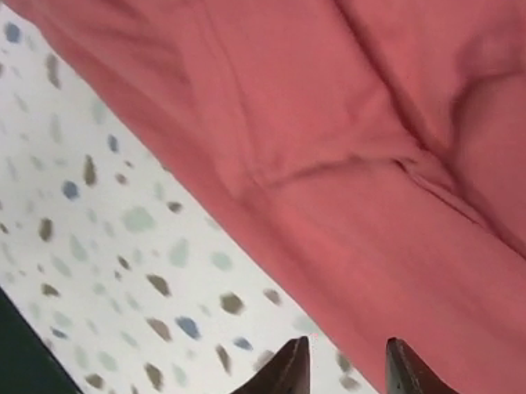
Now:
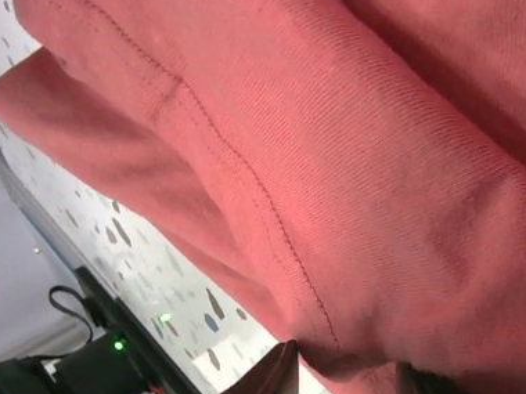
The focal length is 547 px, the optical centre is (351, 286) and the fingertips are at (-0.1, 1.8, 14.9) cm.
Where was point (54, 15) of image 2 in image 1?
out of view
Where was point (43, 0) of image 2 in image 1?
out of view
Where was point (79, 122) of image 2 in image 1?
out of view
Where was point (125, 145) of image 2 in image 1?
[120, 19]
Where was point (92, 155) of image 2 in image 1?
[86, 13]
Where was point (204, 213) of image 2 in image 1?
[172, 80]
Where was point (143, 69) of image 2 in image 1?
out of view
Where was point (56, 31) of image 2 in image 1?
out of view
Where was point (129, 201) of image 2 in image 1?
[105, 56]
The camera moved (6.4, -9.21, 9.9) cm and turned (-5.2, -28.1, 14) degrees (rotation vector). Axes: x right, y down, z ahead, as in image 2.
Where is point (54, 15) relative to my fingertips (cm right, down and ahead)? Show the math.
Same point in image 1: out of view, so can't triangulate
Estimated depth ≈ 14.5 cm
Right of the camera ≈ -8.0 cm
Down from the camera ≈ -7.3 cm
Offset = (right, down, depth) − fingertips = (-8.0, -7.3, 14.5) − (-0.1, 1.8, 14.9) = (-7.9, -9.1, -0.4) cm
Between the fingers? no
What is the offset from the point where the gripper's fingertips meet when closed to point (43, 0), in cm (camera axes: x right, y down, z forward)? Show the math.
Same point in image 1: out of view, so can't triangulate
Estimated depth ≈ 14.5 cm
Right of the camera ≈ -8.3 cm
Down from the camera ≈ -7.7 cm
Offset = (right, down, depth) − fingertips = (-8.3, -7.7, 14.5) − (-0.1, 1.8, 14.9) = (-8.2, -9.5, -0.4) cm
Between the fingers? no
